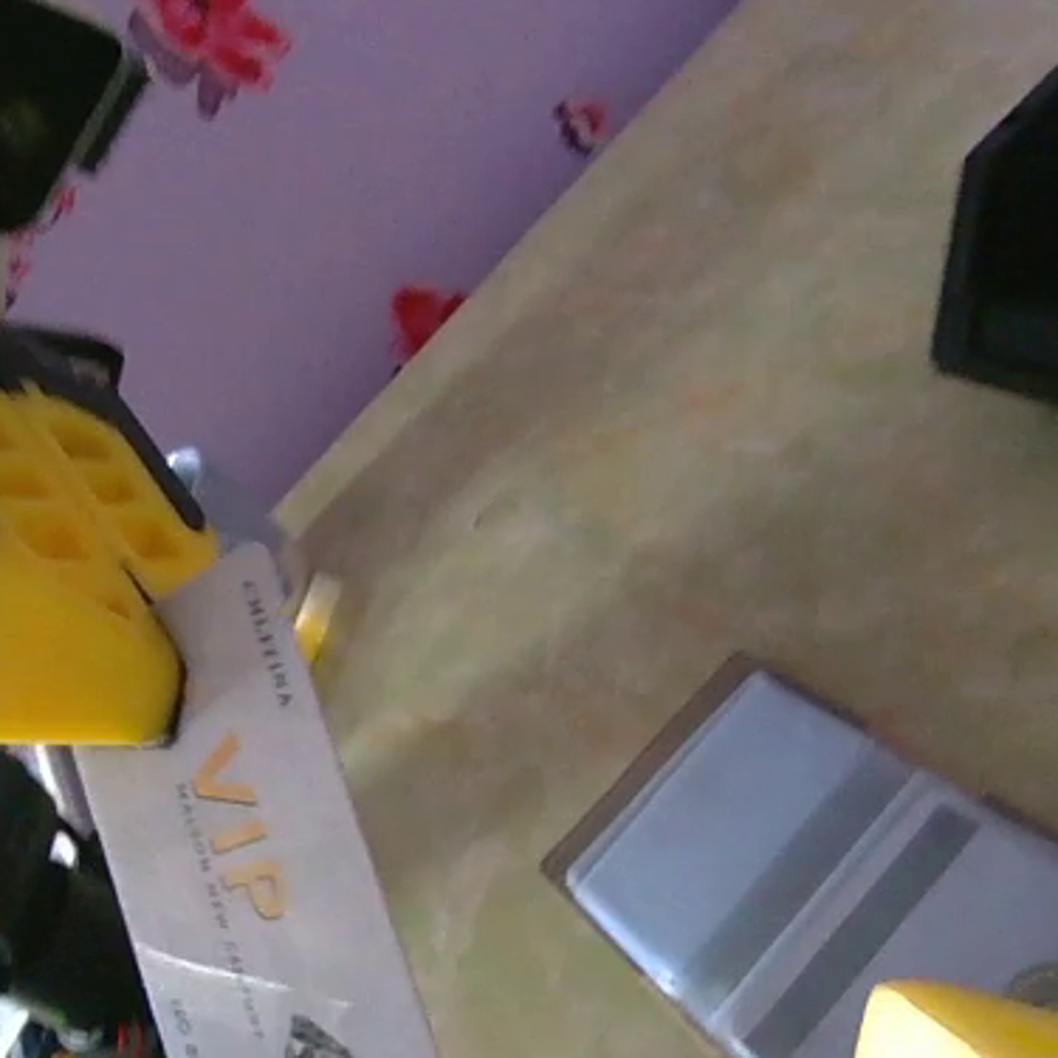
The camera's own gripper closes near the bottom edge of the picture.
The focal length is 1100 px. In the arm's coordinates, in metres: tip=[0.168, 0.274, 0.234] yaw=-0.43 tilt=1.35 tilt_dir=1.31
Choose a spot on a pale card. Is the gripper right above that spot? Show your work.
Pale card: at (269, 926)
Spot straight below the gripper: below the image
Gap right in the image: about -0.042 m
Gap up in the image: about 0.043 m
Image right, in the arm's axes = (cos(yaw), sin(yaw)) = (cos(-0.43), sin(-0.43)) = (0.909, -0.417)
Image up, in the arm's axes = (-sin(yaw), cos(yaw)) = (0.417, 0.909)
Move = gap right * image right + gap up * image up = -0.042 * (0.909, -0.417) + 0.043 * (0.417, 0.909) = (-0.020, 0.057) m
Target = tip + move = (0.168, 0.274) + (-0.020, 0.057) = (0.148, 0.331) m
Length of the move = sqrt((-0.020)^2 + 0.057^2) = 0.060 m
Lined up (within 0.02 m)? 0.060 >= 0.02, so no
